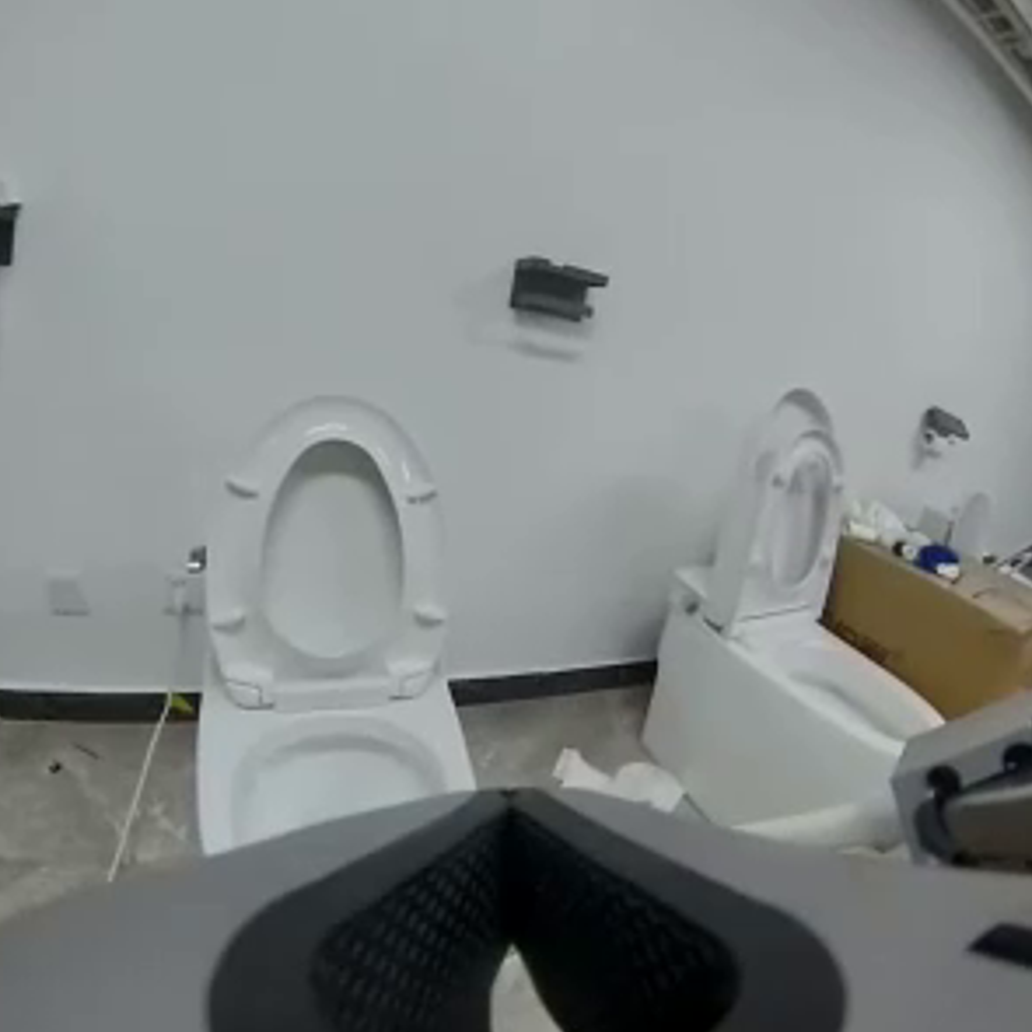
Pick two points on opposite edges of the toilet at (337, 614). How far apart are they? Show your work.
True span ≈ 34.6 cm
Endpoints: (202, 633), (442, 601)
Span in the image = sqrt((442 - 202)^2 + (633 - 601)^2) = 242 px
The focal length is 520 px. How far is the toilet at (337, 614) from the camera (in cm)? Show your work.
Distance from the camera = focal length * true span / span in the image = 520 * 34.6 / 242 = 74.3 cm
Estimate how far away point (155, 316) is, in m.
0.792
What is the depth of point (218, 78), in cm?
66.5
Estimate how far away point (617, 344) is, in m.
1.107
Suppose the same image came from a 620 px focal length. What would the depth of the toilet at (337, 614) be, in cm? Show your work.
Distance from the camera = focal length * true span / span in the image = 620 * 34.6 / 242 = 88.6 cm
